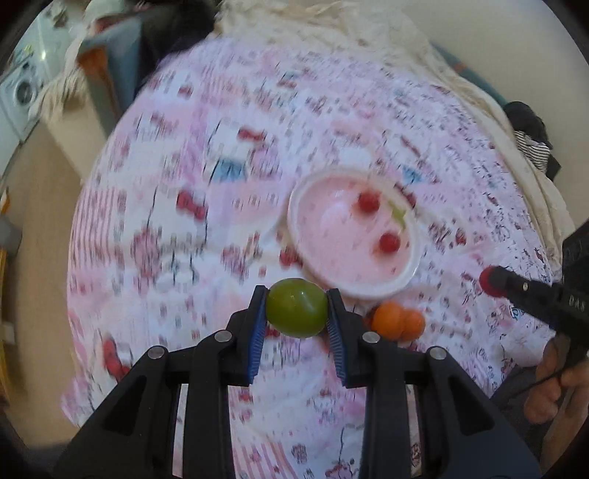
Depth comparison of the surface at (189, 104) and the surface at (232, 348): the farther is the surface at (189, 104).
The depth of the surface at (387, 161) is 363 millimetres.
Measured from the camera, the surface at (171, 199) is 243 millimetres away.
